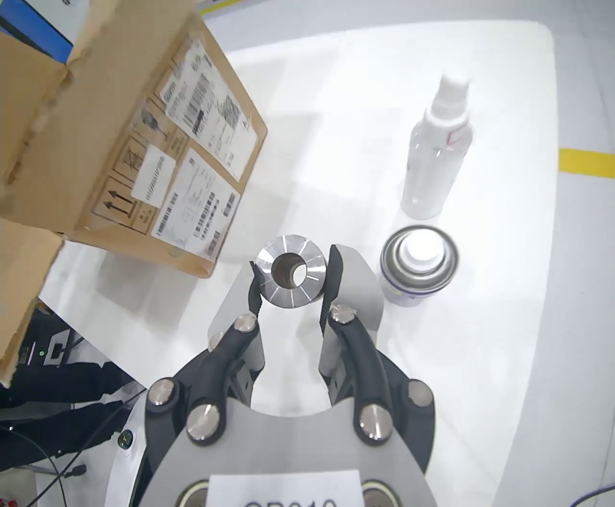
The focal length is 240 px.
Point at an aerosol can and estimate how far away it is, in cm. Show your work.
Location: (418, 274)
Edge pixels: (396, 231), (434, 293)
Span in pixels = sqrt((434 - 396)**2 + (293 - 231)**2) = 73 px
True span ~ 4.3 cm
Depth = focal length * true span / span in pixels = 240 * 4.3 / 73 = 14.1 cm
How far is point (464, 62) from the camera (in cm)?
25.7
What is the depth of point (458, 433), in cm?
18.5
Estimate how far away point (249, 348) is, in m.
0.083
